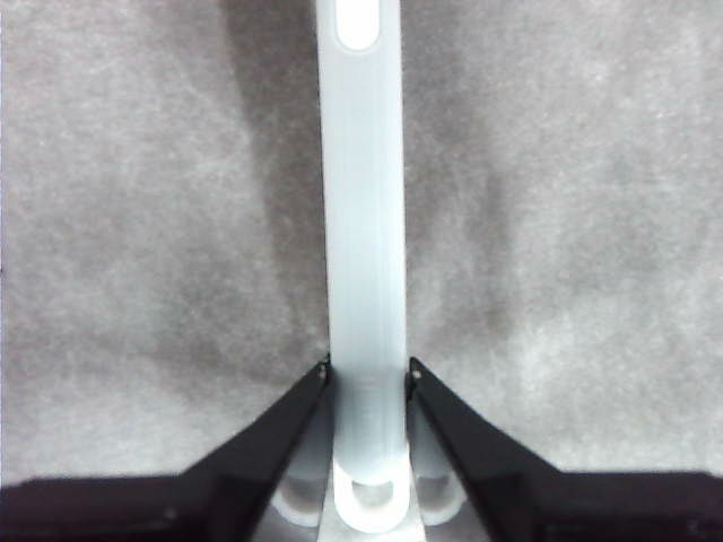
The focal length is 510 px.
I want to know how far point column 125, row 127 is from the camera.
14.1 cm
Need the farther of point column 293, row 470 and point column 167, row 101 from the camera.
Point column 167, row 101
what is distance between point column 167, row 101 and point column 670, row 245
15.2 cm
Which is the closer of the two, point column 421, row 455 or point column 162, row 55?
Point column 421, row 455
